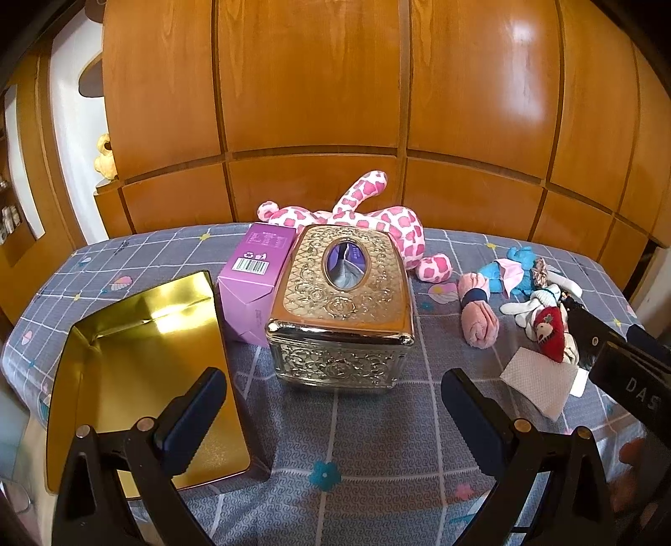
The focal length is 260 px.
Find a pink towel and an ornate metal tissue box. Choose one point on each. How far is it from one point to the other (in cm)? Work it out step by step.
Pink towel: pixel (478, 319), depth ≈ 27.6 cm
Ornate metal tissue box: pixel (339, 329), depth ≈ 18.5 cm
Gap across the image ≈ 17.2 cm
Depth gap = 27.6 - 18.5 = 9.1 cm
Distance = √(gap across the image² + depth gap²) = √(17.2² + 9.1²) = 19.5 cm
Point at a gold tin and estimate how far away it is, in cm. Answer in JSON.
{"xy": [138, 353], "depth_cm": 27.3}
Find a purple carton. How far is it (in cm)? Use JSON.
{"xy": [248, 279], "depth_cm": 23.3}
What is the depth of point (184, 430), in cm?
6.5
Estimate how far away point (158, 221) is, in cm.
58.3
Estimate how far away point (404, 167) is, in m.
0.47
